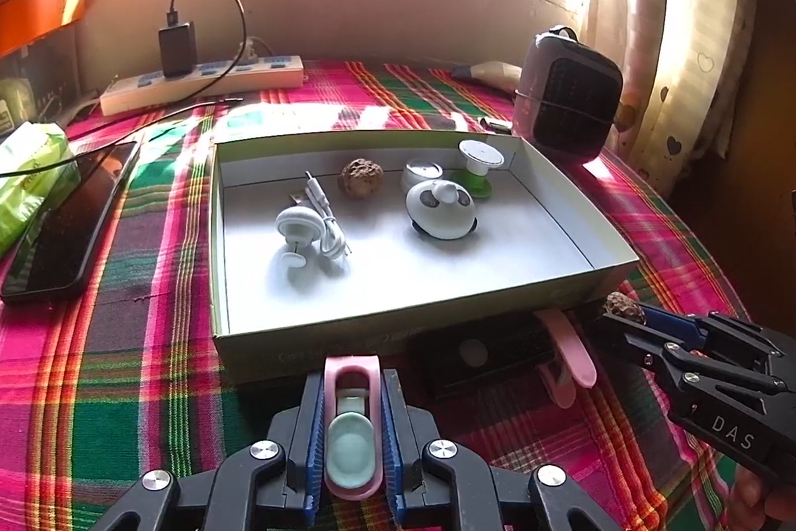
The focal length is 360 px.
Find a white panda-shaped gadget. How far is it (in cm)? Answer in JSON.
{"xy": [441, 210], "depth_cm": 20.1}
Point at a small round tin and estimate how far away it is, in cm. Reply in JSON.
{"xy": [422, 174], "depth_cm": 21.9}
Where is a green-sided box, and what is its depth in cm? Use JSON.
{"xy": [409, 314], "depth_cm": 13.0}
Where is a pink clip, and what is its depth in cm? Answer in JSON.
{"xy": [568, 354], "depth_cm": 13.8}
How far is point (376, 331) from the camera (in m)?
0.132
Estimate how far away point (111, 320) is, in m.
0.152
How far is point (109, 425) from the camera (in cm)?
11.9
